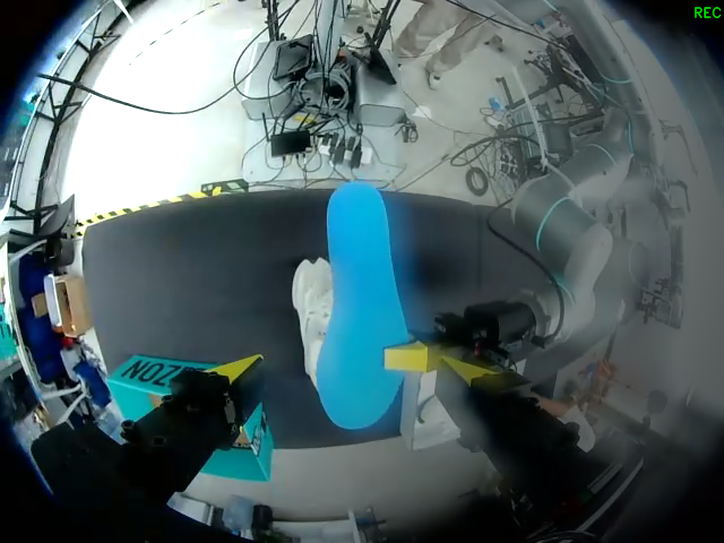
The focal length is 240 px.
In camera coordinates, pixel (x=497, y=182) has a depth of 54.4 in.
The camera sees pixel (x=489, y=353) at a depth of 7.7 in.
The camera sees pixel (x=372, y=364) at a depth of 8.5 in.
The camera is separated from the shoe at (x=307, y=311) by 17.0 in.
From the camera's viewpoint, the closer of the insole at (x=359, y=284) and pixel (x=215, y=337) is the insole at (x=359, y=284).
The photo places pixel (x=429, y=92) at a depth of 48.4 in.
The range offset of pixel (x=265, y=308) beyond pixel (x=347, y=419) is 11.0 in.
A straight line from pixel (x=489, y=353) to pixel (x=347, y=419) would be 6.3 in long.
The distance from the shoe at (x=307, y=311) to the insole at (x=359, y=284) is 9.5 in.
